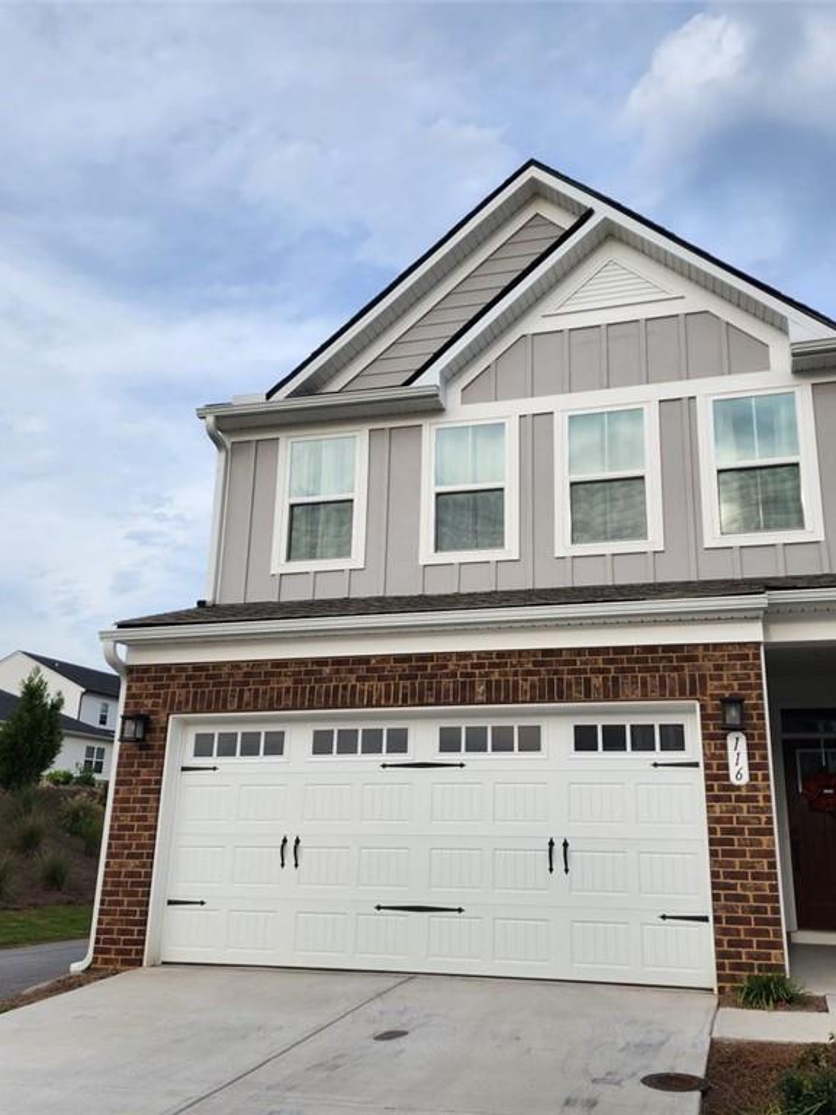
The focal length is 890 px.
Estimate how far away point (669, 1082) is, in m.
4.54
